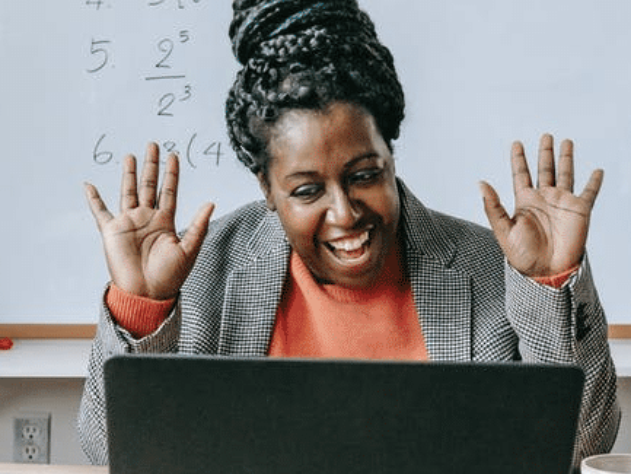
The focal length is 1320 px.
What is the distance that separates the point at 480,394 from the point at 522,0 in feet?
5.71

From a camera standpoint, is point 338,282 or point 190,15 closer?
point 338,282

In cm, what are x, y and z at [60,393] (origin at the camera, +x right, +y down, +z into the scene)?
(-52, 32, 266)

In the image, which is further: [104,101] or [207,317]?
[104,101]

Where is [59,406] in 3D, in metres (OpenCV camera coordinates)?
(-0.52, 0.34, 2.67)

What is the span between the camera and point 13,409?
8.76 feet

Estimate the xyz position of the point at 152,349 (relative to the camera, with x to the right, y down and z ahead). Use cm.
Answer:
(-21, 14, 167)

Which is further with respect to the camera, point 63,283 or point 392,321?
point 63,283

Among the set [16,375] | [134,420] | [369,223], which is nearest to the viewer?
[134,420]

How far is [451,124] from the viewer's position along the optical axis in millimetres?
2613

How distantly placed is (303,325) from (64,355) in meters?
0.76

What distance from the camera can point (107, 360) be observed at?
0.98 metres

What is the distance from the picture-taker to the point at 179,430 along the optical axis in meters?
1.00

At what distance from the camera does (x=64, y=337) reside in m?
2.64

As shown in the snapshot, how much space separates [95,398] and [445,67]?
1.20 metres

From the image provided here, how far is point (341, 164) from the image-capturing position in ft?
6.18

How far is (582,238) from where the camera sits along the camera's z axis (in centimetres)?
174

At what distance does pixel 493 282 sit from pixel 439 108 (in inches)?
31.7

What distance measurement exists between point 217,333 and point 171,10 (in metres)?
0.92

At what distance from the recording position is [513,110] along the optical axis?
2.62 meters

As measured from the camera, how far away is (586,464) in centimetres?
129

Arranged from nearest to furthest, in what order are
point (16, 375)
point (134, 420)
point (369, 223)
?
point (134, 420), point (369, 223), point (16, 375)

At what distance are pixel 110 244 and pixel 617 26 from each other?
1296 mm
